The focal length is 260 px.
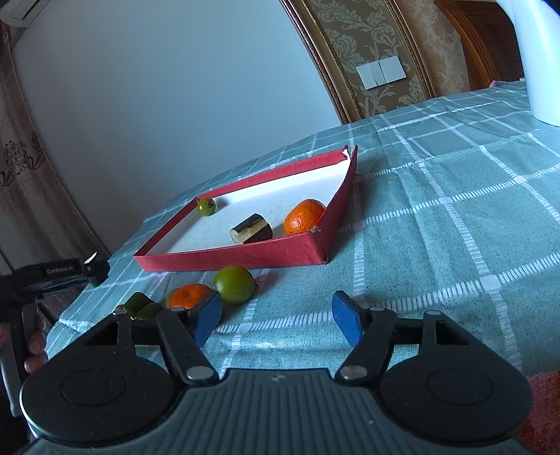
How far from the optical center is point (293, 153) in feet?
1.98

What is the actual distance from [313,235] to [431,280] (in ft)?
0.32

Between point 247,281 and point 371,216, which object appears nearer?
point 247,281

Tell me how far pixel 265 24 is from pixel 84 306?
1005mm

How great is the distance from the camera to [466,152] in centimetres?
25.4

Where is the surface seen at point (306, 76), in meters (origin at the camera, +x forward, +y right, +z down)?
(0.808, 0.103, -0.560)

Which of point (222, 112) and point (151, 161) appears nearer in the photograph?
point (222, 112)

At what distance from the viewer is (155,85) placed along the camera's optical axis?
0.82m

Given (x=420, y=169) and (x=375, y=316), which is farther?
(x=420, y=169)

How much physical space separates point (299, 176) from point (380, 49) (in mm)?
722

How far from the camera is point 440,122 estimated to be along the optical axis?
375 millimetres

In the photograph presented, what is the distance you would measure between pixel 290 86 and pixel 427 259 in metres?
0.86

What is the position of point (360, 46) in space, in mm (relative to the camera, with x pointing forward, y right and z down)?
(699, 288, -646)

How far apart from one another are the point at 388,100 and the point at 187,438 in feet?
3.28

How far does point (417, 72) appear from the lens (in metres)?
0.73

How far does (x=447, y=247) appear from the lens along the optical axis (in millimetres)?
163

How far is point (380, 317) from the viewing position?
0.09 metres

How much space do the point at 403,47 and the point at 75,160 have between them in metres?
1.47

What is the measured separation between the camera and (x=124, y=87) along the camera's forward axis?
2.680 ft

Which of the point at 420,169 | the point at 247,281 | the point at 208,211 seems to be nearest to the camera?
the point at 247,281

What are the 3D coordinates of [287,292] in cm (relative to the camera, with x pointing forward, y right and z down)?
(21.2, 0.8, 4.8)

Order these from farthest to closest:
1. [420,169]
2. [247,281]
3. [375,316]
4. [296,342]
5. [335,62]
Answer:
[335,62] > [420,169] > [247,281] > [296,342] > [375,316]

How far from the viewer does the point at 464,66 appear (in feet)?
2.39
